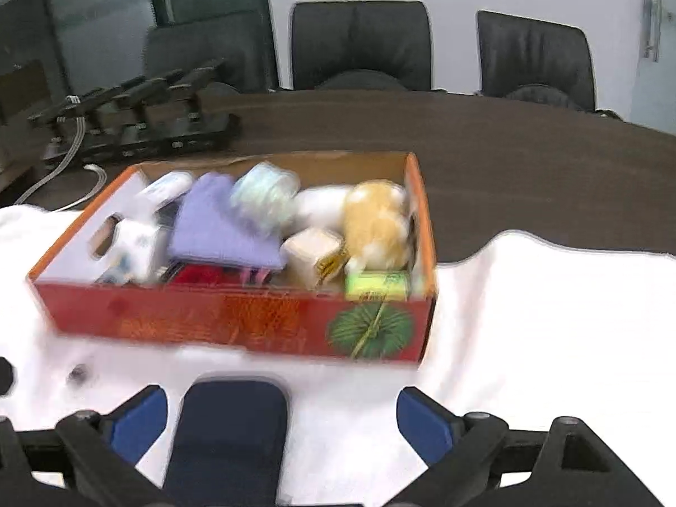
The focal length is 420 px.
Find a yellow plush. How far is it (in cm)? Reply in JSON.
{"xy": [377, 228], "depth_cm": 33.1}
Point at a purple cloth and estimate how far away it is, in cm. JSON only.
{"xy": [209, 231], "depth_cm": 35.1}
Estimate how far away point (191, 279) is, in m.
0.322
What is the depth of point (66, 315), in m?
0.319
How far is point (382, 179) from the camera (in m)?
0.416
